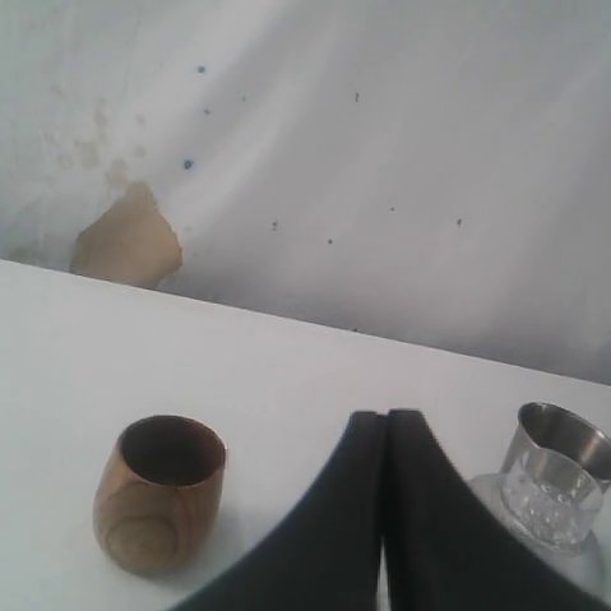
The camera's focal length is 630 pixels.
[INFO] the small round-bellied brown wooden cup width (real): 3 inches
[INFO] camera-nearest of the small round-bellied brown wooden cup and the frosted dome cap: the small round-bellied brown wooden cup
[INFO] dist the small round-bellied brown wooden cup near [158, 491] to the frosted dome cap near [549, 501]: 11 inches
